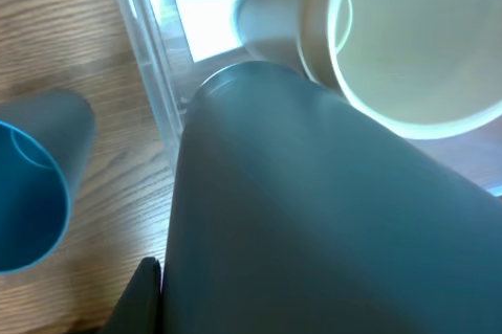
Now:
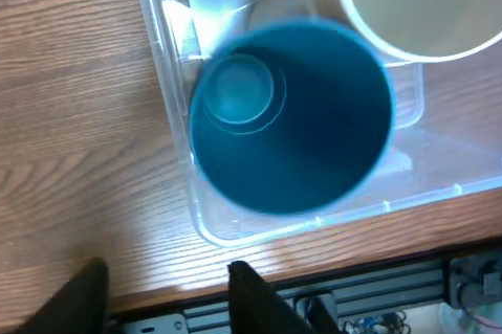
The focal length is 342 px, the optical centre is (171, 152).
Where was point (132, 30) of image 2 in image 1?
[113, 32]
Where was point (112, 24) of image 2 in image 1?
[91, 27]
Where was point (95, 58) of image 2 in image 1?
[75, 65]
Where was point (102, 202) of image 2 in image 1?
[95, 215]
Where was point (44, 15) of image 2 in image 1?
[14, 20]
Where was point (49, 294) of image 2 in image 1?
[49, 309]
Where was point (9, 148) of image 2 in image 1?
out of view
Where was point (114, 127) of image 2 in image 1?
[102, 137]
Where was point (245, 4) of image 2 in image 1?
out of view
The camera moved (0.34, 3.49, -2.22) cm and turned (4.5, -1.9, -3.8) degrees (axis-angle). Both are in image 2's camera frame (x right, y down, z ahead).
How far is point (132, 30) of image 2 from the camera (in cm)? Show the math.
Same point in image 1: (113, 32)
Lens distortion: small
Without the rotation = (113, 32) rotated by (-4.5, 1.9, 3.8) degrees = (133, 59)
Disparity in y = 59 - 30 = 29 px
Pixels from centre = 59 - 152 = -93 px
Depth = (focal length * move down - pixels from centre * move ahead) / disparity = (342 * 3.49 - (-93) * (-2.22)) / 29 = (1193.58 - 206.46) / 29 = 987.12 / 29 = 34.0 cm
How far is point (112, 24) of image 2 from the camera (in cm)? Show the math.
Same point in image 1: (91, 27)
Lens distortion: small
Without the rotation = (91, 27) rotated by (-4.5, 1.9, 3.8) degrees = (112, 53)
Disparity in y = 53 - 24 = 29 px
Pixels from centre = 53 - 152 = -99 px
Depth = (focal length * move down - pixels from centre * move ahead) / disparity = (342 * 3.49 - (-99) * (-2.22)) / 29 = (1193.58 - 219.78) / 29 = 973.8 / 29 = 33.6 cm
